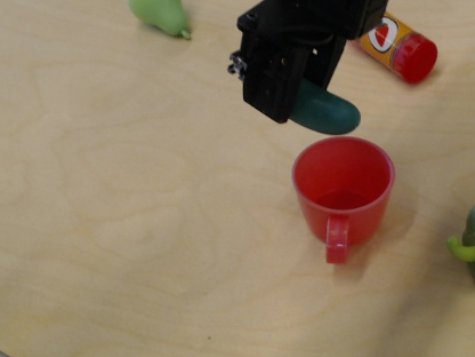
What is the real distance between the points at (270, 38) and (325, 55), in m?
0.052
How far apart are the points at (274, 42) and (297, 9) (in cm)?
1.9
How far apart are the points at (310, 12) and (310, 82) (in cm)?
6.9
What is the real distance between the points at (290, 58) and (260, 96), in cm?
4.1
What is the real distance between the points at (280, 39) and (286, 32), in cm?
0.4
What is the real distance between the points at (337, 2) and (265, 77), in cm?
6.0
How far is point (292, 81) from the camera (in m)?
0.341
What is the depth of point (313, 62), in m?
0.380
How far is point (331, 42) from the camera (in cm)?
36.6
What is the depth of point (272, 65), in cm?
33.4
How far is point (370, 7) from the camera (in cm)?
31.7
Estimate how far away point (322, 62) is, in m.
0.376
